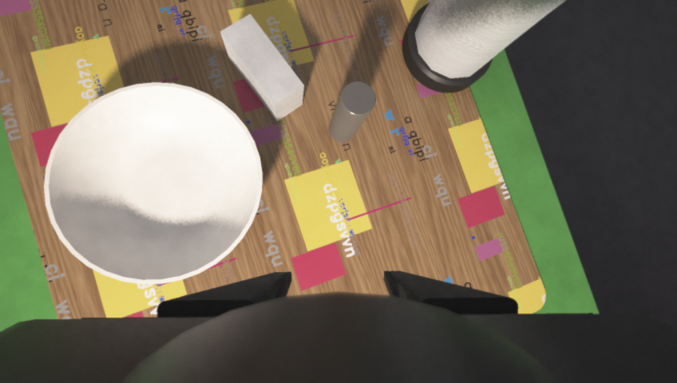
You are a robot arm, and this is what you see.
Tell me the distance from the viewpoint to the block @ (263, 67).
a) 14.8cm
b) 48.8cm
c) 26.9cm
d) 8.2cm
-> c) 26.9cm
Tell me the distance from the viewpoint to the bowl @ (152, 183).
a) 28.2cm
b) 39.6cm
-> a) 28.2cm
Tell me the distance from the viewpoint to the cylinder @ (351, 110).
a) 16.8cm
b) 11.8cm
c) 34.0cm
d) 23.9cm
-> d) 23.9cm
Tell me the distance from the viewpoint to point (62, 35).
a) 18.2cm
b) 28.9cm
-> b) 28.9cm
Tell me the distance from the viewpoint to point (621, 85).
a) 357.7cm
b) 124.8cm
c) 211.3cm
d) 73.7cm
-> b) 124.8cm
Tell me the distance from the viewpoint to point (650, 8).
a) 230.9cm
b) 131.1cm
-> b) 131.1cm
